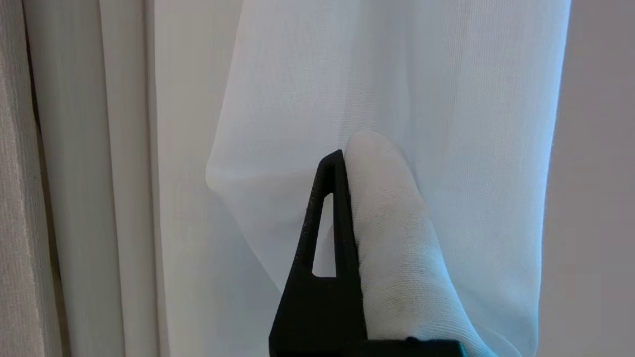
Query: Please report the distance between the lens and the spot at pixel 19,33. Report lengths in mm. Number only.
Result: 174
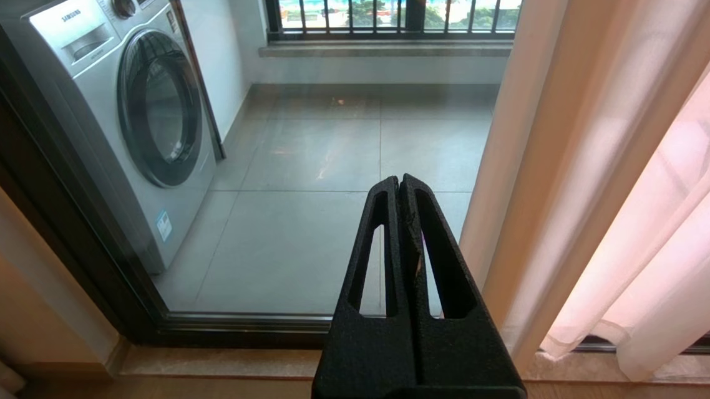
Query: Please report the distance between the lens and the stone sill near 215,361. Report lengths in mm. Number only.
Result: 1086
